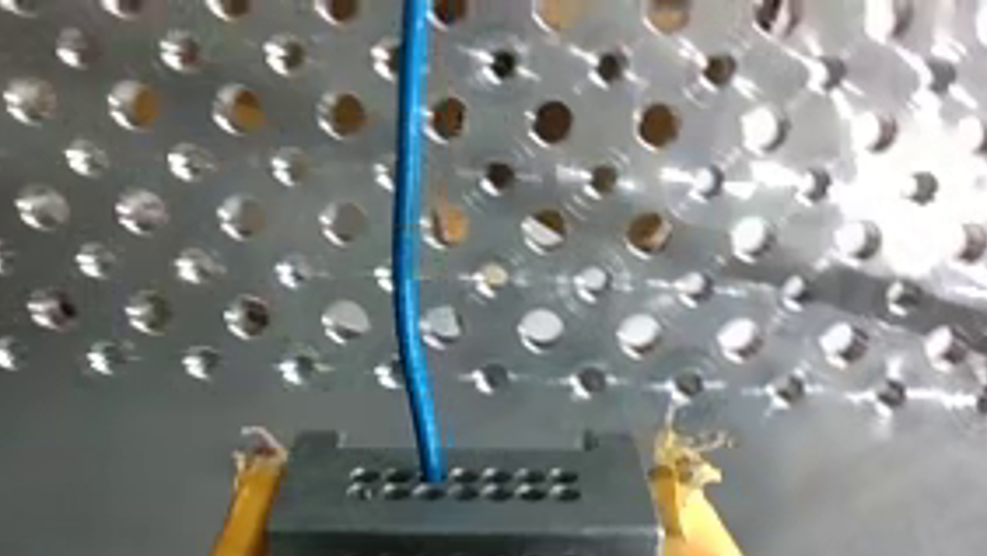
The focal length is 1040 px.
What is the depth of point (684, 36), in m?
0.20
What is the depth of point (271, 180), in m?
0.21
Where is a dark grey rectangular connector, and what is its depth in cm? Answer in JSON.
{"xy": [537, 519], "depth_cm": 11.8}
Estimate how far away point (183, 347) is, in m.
0.22
